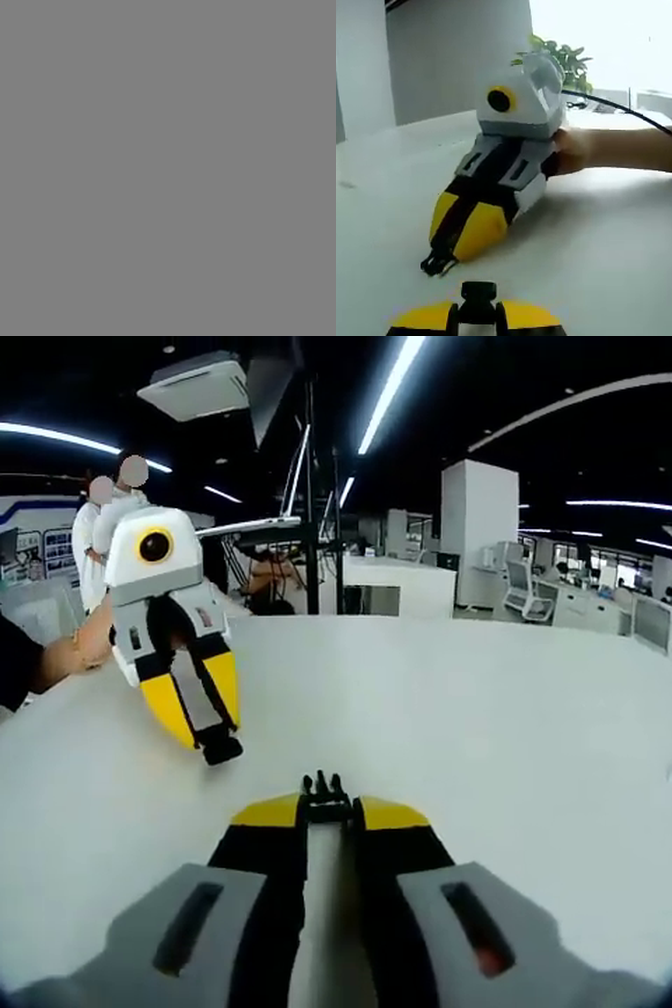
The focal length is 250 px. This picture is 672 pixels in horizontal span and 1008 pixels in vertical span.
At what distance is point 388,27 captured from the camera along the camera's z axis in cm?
297.4

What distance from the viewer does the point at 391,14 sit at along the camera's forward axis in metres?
2.883

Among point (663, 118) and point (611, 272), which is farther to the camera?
point (663, 118)

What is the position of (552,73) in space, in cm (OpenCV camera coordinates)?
(4.4, -8.3, 20.4)

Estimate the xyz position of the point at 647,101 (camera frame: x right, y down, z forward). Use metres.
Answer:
(1.325, -0.625, 1.927)

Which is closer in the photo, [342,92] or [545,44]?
[545,44]

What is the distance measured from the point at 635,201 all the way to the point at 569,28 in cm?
235.9

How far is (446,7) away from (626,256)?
123.99 inches

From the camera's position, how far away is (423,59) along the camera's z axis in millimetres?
2891

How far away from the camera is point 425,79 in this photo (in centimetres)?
297.9

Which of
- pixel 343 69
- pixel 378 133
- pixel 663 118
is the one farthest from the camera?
pixel 343 69

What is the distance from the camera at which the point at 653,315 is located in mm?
118

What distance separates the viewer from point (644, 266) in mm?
165

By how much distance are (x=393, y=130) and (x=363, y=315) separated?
3.167 feet

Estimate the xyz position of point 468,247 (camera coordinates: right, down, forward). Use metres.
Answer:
(-0.027, 0.061, 0.182)

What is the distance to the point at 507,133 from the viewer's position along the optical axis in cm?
24.8

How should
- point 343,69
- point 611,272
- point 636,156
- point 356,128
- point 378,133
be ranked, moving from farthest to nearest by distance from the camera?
point 356,128, point 343,69, point 378,133, point 636,156, point 611,272

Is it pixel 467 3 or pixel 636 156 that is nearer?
pixel 636 156

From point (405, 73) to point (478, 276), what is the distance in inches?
139.23

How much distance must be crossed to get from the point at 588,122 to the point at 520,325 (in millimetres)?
879

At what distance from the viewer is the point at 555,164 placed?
232 millimetres

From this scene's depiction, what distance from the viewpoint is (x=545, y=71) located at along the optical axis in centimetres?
20.2

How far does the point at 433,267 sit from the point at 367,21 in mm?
2908
